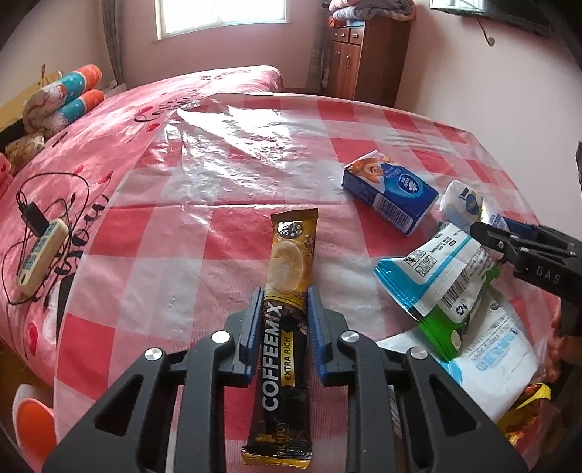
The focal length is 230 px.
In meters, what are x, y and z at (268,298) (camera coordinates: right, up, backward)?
(-0.012, -0.033, -0.117)

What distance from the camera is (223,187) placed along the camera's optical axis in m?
0.19

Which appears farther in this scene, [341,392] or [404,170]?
[404,170]

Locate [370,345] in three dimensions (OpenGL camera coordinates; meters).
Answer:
(0.030, -0.040, -0.073)

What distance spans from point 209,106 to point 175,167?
0.16 m

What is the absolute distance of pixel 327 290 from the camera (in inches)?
5.29

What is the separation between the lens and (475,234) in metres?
0.15

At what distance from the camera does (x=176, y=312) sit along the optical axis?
11.9 cm

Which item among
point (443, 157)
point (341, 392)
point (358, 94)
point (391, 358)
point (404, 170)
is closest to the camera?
point (391, 358)

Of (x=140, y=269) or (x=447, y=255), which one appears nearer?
(x=447, y=255)

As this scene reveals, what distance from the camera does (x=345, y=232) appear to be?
6.39 inches

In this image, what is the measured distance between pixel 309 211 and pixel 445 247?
0.312 feet

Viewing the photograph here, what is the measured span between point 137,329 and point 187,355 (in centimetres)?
6.9

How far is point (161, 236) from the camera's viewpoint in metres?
0.15

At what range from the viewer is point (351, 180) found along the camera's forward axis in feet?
0.58

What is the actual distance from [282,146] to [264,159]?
0.03 m

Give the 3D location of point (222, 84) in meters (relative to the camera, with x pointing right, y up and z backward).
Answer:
(-0.295, 0.664, -0.791)

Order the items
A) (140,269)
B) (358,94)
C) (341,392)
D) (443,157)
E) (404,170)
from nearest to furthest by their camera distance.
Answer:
1. (341,392)
2. (140,269)
3. (404,170)
4. (443,157)
5. (358,94)

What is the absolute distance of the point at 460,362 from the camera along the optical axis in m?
0.08

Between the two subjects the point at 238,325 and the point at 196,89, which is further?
the point at 196,89

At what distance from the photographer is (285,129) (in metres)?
0.26

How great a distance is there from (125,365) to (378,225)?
20.3 centimetres

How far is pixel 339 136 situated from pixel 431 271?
0.20 metres
